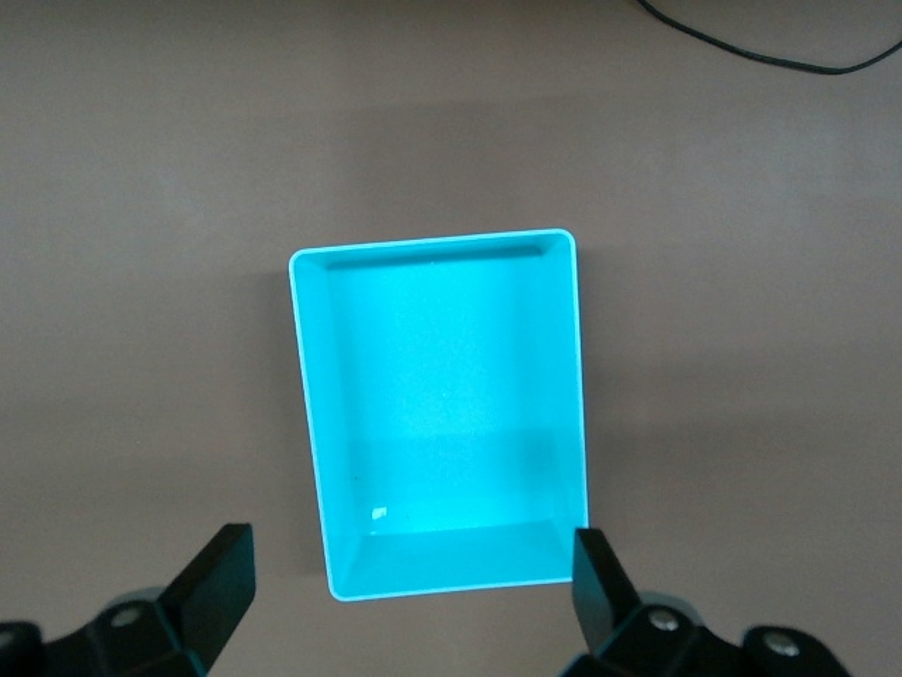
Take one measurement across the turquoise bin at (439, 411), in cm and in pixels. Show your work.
Actual span ≈ 23.9 cm
Edge pixels: (309, 426), (584, 403)
Span in pixels = √((584 - 309)² + (426 - 403)²) = 276 px
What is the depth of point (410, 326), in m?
0.56
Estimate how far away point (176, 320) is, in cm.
55.8
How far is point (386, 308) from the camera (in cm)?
55.9
